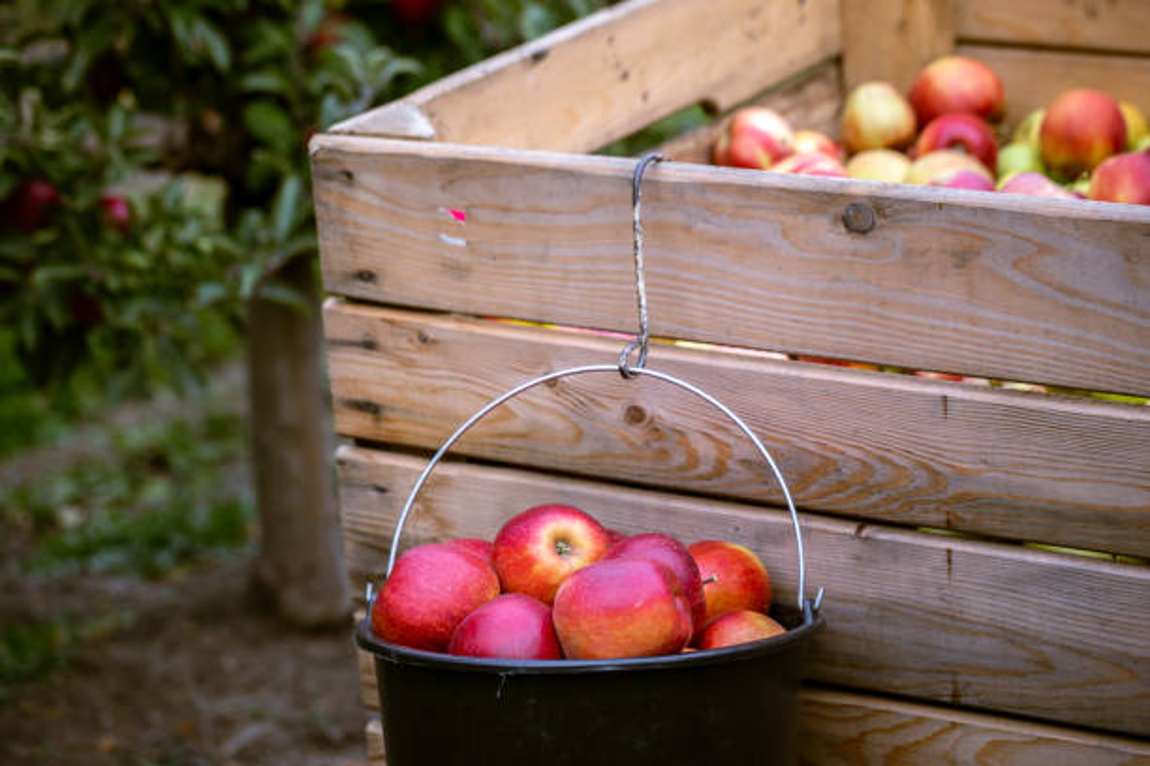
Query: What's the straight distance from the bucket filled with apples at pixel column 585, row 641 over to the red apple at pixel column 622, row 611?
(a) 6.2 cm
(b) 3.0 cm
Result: b
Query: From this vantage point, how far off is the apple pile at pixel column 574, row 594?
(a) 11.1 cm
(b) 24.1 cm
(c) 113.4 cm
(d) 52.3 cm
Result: c
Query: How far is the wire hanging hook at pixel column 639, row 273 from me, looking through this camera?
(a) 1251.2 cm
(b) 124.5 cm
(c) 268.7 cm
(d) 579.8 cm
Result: b
